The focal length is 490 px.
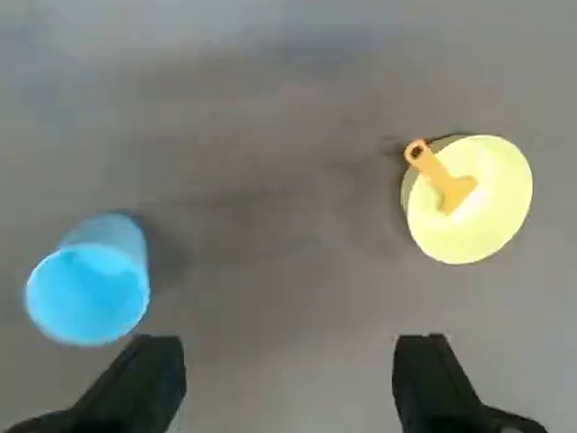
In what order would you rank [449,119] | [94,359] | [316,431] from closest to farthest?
[449,119] → [94,359] → [316,431]

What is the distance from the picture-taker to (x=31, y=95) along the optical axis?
364mm

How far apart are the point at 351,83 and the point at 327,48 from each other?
0.035 metres

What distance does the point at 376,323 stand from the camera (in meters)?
0.499

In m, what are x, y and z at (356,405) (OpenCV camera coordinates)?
(0.075, 0.205, 0.538)

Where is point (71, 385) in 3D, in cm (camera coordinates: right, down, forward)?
(-19.5, 15.2, 46.4)

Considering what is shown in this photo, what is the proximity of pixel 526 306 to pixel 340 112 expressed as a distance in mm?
313

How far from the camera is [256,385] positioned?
0.502 m

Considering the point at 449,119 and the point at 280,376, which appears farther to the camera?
the point at 280,376

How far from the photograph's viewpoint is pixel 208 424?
0.510 meters

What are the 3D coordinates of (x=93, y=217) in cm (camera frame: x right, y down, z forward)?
(-15.5, 0.0, 40.4)

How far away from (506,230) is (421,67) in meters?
0.166

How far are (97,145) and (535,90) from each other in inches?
15.04

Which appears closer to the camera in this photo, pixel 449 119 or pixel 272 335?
pixel 449 119

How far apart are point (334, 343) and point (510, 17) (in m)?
0.347

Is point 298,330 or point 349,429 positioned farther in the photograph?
point 349,429

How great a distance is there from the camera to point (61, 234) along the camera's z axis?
1.336ft

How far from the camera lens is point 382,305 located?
0.492 metres

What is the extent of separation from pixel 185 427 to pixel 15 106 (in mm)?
336

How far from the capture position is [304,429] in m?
0.538

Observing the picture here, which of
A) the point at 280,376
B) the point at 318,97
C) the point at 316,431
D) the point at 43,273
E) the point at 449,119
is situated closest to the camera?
the point at 43,273

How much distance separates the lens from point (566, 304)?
537mm

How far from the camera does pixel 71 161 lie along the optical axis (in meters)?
0.387
